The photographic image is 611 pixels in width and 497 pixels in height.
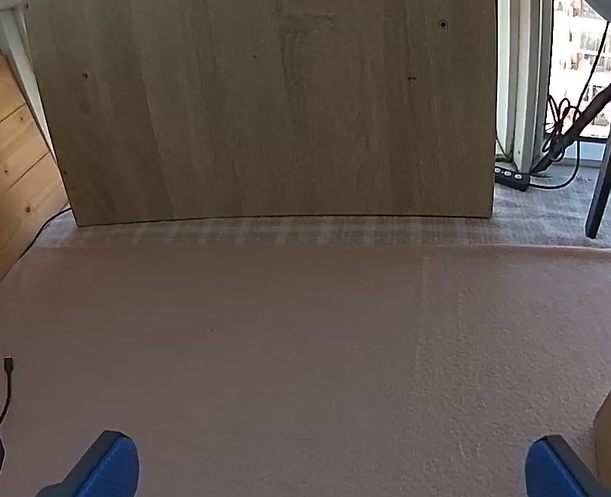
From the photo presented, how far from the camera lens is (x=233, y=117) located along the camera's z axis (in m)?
0.497

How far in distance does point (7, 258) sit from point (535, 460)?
68.9 cm

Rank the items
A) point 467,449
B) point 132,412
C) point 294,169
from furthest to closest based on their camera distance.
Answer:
point 294,169, point 132,412, point 467,449

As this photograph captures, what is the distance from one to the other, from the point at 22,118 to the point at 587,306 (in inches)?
30.44

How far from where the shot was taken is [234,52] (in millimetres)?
460

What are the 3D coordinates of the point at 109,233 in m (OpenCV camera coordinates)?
(-0.264, -0.025, 0.590)

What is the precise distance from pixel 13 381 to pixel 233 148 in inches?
13.87

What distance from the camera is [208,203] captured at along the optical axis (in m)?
0.558

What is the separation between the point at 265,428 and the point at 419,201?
0.954 feet

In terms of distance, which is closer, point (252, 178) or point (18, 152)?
point (252, 178)

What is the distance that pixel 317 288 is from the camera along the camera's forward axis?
438mm

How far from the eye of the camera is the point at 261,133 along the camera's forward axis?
49.9cm

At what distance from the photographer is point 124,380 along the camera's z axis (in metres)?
0.389

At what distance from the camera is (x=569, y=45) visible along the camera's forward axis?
0.467 m

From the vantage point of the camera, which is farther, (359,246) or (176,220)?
(176,220)

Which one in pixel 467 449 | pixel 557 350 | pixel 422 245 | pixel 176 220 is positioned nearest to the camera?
pixel 467 449

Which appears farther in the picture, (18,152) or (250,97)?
(18,152)

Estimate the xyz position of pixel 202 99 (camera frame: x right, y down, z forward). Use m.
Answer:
(-0.115, -0.168, 0.494)

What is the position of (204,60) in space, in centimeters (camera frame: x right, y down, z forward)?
(-11.1, -20.7, 47.1)

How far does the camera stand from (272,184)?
52.6 centimetres

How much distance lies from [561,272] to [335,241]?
0.234 meters

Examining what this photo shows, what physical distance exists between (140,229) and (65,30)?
0.284m

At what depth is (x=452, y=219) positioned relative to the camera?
1.609ft
